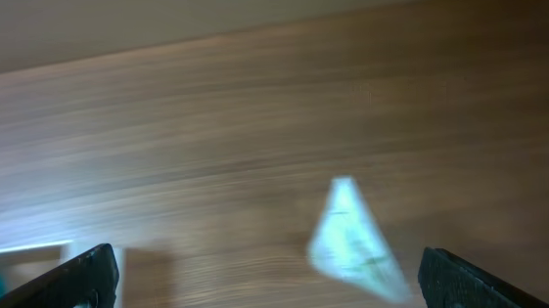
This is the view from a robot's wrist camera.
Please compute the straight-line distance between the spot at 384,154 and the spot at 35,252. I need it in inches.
Around 18.0 in.
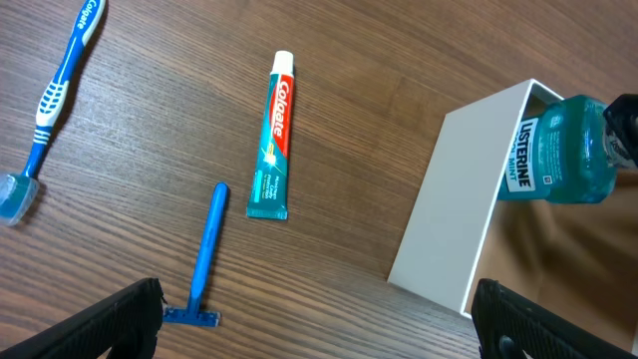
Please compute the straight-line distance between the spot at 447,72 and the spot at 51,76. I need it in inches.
Around 14.1 in.
